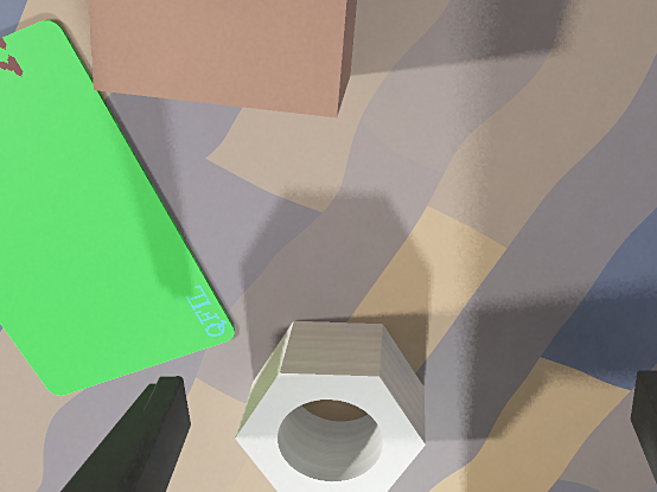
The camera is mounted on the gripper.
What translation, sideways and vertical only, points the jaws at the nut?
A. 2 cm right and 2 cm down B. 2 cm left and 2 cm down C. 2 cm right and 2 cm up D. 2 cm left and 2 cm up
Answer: B. 2 cm left and 2 cm down
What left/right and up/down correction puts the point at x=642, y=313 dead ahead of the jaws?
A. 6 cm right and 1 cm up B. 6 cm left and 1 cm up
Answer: A. 6 cm right and 1 cm up
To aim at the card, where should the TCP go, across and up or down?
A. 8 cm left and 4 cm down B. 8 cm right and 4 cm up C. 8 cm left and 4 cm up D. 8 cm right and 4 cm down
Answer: C. 8 cm left and 4 cm up
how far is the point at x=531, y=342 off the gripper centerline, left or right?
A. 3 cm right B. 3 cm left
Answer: A. 3 cm right
